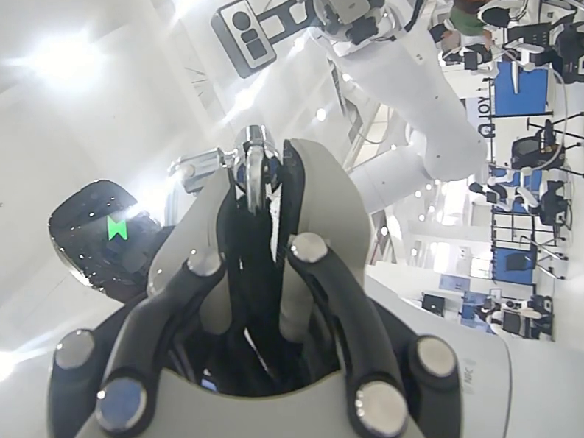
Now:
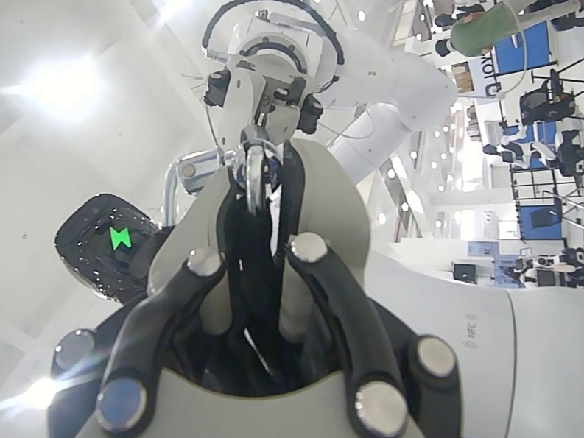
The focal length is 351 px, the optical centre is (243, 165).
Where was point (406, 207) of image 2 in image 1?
[385, 231]
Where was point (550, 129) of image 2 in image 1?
[536, 176]
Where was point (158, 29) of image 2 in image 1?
[171, 22]
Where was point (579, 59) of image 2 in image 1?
[574, 114]
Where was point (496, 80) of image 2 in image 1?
[491, 121]
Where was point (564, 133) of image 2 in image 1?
[549, 183]
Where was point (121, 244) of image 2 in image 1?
[116, 235]
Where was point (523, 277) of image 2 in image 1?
[489, 318]
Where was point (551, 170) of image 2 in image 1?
[531, 216]
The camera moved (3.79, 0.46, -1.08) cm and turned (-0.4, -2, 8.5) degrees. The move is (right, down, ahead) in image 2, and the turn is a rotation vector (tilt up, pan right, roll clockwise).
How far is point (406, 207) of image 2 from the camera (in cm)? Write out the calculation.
Same point in image 1: (385, 231)
Lens distortion: small
Corrected for the turn = (385, 231) rotated by (0.4, 2, -8.5) degrees = (407, 207)
Disparity in x = 407 − 406 = 1 px, too small to triangulate
Depth by eye ≈ 627.1 cm
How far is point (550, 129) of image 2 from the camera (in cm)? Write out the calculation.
Same point in image 1: (536, 176)
Lens distortion: too large to triangulate
Depth by eye ≈ 362.4 cm
